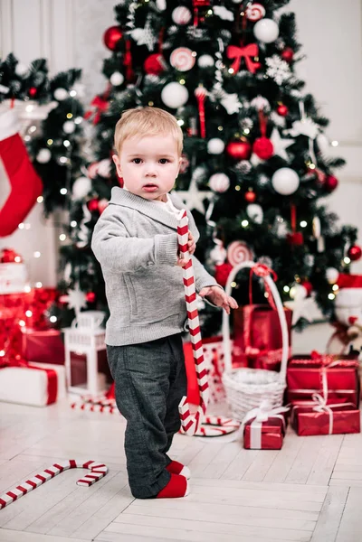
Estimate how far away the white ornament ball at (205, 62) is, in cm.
295.9
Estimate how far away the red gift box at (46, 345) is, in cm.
339.4
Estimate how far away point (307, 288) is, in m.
3.037
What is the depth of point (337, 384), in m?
2.543
